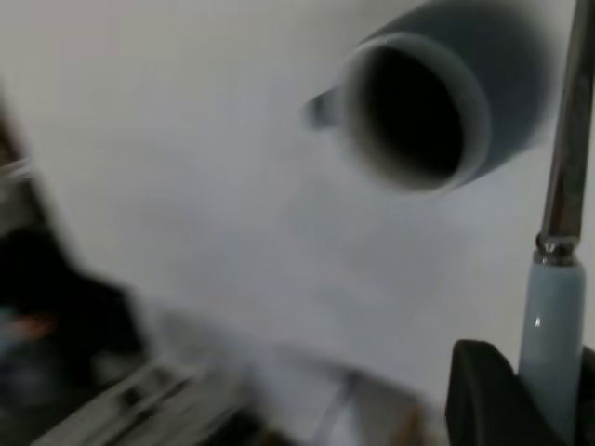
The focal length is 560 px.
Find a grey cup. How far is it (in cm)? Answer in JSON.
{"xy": [512, 66], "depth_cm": 30.1}
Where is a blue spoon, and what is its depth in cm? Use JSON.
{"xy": [551, 326], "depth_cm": 10.5}
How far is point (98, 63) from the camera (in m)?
0.55
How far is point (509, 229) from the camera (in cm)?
36.2
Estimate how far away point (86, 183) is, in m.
0.68
